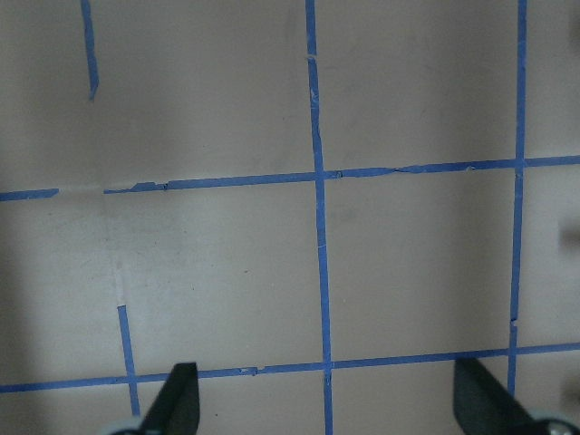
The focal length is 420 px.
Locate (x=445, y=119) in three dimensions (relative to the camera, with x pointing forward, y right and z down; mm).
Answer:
(493, 179, -115)

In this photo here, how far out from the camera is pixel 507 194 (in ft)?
1.672

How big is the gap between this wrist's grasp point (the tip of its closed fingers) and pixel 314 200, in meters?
0.352

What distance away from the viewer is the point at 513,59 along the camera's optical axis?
48.4 cm

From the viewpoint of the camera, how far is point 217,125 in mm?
486

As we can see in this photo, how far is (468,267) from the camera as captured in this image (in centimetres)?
52.4

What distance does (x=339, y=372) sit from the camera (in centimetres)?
54.1

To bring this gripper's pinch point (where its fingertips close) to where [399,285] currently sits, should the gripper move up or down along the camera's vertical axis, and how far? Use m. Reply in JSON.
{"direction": "down", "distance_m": 0.026}

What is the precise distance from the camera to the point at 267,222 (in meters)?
0.506

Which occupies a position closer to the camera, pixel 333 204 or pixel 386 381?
pixel 333 204

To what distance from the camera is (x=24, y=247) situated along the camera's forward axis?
1.647 feet

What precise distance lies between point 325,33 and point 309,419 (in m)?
0.476

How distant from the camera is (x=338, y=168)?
1.634ft

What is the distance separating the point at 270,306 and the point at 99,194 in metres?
0.244

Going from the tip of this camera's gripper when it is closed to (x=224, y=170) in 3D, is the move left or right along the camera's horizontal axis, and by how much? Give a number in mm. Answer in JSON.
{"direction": "left", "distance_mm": 91}

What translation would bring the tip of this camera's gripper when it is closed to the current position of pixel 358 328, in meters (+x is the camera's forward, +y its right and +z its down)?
(0.372, 0.072, 0.082)

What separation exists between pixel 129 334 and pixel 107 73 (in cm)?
31.2

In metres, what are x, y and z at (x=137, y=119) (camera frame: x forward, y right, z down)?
(0.482, -0.177, -0.113)

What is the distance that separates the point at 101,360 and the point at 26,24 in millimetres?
401

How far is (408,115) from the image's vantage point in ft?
1.610

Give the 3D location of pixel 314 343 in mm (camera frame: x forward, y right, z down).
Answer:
(534, 28, 160)

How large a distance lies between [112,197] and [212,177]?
0.119m

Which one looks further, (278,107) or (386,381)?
(386,381)

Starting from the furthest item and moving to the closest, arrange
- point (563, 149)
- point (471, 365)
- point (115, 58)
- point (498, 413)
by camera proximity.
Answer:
point (563, 149)
point (115, 58)
point (471, 365)
point (498, 413)

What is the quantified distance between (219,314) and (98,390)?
0.186 metres

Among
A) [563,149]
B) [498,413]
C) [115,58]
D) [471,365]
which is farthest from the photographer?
[563,149]
